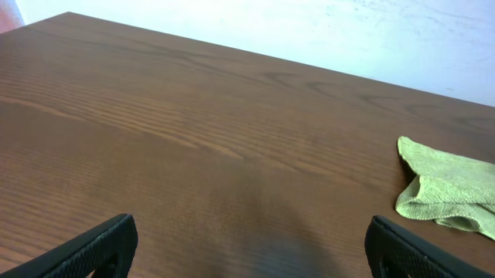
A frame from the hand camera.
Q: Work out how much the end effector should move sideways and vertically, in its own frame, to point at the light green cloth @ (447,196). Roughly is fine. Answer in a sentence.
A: Aligning the claw with the light green cloth @ (447,196) in the gripper's own frame takes 26 centimeters to the right and 14 centimeters down.
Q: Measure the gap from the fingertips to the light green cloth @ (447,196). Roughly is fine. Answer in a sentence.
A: The distance from the fingertips to the light green cloth is 36 centimeters.
